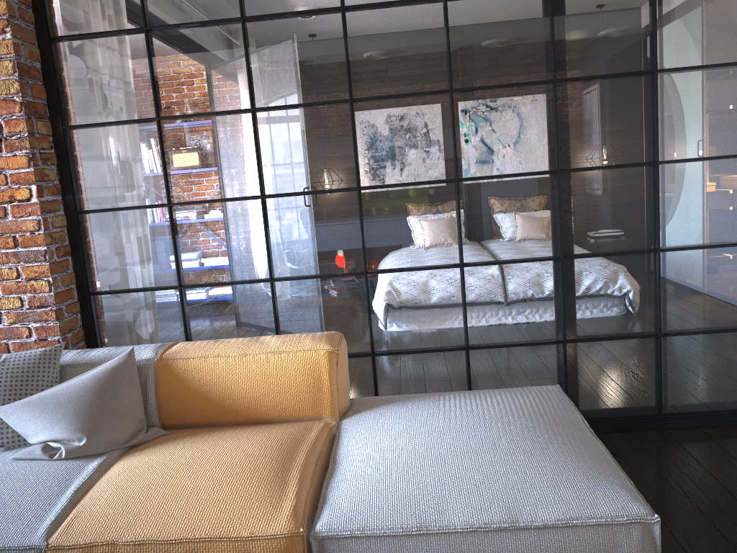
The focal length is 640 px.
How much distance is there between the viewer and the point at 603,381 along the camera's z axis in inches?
113

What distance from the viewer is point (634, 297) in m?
2.80

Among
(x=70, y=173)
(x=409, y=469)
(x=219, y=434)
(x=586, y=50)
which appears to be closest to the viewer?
(x=409, y=469)

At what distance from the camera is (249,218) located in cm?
284

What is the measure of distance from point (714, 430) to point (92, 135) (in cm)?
305

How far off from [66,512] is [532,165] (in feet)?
7.05

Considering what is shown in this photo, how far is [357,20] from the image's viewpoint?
2682 millimetres

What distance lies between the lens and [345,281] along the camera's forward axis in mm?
2863

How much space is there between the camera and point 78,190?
2.87 metres

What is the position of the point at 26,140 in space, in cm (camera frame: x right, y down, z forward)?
(-141, -58, 264)

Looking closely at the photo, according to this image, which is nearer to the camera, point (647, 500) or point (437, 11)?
point (647, 500)

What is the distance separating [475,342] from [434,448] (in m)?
1.00

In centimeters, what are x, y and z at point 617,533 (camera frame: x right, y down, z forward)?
(62, 63, 159)

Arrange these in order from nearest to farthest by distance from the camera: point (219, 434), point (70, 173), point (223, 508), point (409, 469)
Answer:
point (223, 508) → point (409, 469) → point (219, 434) → point (70, 173)

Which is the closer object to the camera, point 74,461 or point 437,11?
point 74,461

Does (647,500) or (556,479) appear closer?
(556,479)

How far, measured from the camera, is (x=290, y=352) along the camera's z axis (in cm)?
238

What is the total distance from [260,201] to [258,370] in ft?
2.73

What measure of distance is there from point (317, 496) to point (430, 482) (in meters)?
0.35

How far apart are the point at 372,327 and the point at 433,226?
1.74 ft

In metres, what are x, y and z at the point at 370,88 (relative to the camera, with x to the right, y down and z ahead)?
(0.01, -0.82, 2.72)

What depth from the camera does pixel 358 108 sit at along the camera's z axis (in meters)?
2.74

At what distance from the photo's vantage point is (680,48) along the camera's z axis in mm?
2630
